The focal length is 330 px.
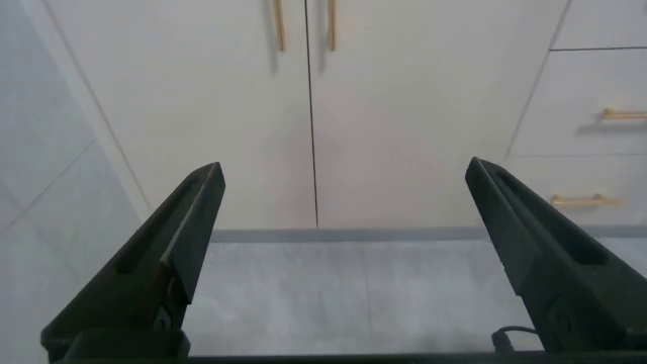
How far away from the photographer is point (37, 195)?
533 mm

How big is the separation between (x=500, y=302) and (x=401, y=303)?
0.249m

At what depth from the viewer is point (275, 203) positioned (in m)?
0.807

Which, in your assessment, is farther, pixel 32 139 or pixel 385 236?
pixel 385 236

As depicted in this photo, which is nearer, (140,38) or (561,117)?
(140,38)

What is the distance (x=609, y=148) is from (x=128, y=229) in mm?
1113

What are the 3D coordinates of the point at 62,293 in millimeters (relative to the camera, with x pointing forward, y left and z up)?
(573, 460, -189)

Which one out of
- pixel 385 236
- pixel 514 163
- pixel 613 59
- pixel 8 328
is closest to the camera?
pixel 8 328

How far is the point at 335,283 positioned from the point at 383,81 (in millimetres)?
531

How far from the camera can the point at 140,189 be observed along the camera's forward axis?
763 millimetres

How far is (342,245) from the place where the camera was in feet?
3.162

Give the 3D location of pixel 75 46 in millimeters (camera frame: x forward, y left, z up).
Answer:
(550, 420, 238)

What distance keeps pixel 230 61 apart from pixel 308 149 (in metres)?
0.229

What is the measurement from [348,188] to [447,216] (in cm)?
27.6

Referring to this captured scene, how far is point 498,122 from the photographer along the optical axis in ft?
2.165

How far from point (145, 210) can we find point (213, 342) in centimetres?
35.7

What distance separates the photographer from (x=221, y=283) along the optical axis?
2.874ft

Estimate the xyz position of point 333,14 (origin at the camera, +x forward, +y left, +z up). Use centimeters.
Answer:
(50.5, -1.5, 26.5)

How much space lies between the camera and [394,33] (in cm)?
54.8

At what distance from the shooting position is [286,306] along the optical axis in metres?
0.827

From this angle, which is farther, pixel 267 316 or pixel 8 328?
pixel 267 316

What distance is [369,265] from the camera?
91.6 centimetres

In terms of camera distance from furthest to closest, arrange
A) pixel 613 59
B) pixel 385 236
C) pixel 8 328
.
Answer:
pixel 385 236 > pixel 613 59 > pixel 8 328
